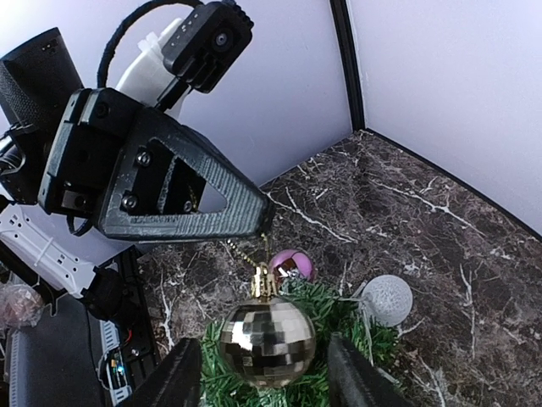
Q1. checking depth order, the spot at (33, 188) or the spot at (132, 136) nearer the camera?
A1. the spot at (132, 136)

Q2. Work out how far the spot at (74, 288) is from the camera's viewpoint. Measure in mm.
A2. 393 mm

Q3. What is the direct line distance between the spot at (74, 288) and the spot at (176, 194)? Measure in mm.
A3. 392 mm

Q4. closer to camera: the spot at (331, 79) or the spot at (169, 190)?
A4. the spot at (169, 190)

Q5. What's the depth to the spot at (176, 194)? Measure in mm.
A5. 142 mm

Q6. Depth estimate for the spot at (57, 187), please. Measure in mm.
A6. 115 mm

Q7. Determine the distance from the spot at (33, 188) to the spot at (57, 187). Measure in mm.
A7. 116 mm

